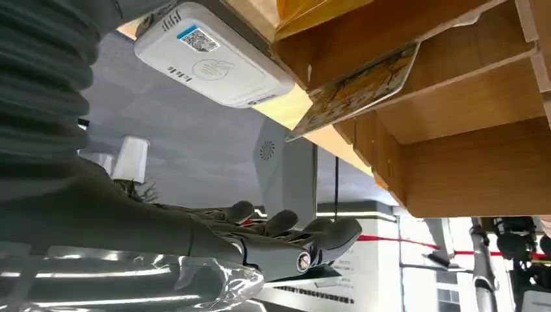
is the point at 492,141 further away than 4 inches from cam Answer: yes
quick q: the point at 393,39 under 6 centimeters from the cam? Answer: no
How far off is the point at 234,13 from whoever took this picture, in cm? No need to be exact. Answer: It's roughly 21 centimeters from the lens.
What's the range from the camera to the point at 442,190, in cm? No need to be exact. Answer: It's roughly 22 centimeters from the lens.
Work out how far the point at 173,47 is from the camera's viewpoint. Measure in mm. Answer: I'd say 209 millimeters.
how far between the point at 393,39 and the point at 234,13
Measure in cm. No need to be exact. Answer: It's about 13 centimeters.
